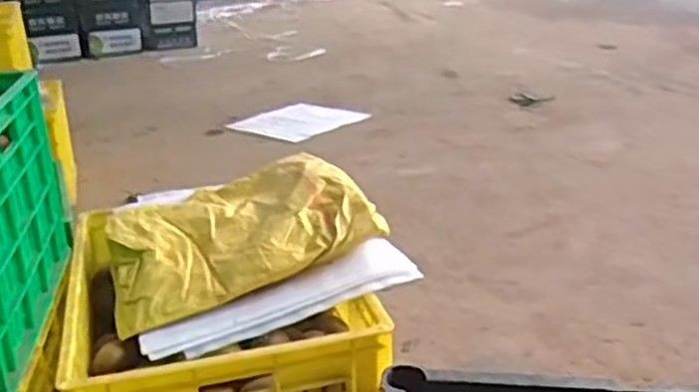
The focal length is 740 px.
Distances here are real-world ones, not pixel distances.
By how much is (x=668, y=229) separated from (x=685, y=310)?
1.199 ft

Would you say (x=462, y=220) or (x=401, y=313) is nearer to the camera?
(x=401, y=313)

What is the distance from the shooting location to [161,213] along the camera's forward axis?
109.8 cm

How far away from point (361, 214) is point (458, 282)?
52.5cm

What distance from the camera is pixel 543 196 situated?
1785 mm

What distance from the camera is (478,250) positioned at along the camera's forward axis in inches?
62.18

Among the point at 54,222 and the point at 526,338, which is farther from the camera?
the point at 526,338

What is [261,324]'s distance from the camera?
0.87m

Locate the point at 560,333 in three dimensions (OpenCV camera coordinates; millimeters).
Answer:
(357, 234, 1259)

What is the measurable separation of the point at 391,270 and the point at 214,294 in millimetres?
221

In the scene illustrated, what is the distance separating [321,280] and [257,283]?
0.08m

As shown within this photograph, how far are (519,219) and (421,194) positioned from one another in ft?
0.96

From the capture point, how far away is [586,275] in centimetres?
148.7

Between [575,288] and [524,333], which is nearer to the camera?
[524,333]

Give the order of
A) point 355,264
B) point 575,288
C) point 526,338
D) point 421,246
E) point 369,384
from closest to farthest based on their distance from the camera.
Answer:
point 369,384 → point 355,264 → point 526,338 → point 575,288 → point 421,246

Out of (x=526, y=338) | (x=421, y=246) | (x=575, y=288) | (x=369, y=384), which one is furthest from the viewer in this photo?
(x=421, y=246)

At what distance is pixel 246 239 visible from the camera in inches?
38.97

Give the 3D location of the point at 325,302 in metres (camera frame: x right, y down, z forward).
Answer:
(-0.029, 0.128, 0.888)

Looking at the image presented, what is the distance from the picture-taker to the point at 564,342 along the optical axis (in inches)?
48.07

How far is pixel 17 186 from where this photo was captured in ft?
2.80

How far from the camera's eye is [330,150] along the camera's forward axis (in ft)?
8.19

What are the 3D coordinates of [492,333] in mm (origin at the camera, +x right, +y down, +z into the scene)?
(247, 238, 1283)

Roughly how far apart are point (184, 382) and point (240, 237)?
10.51 inches
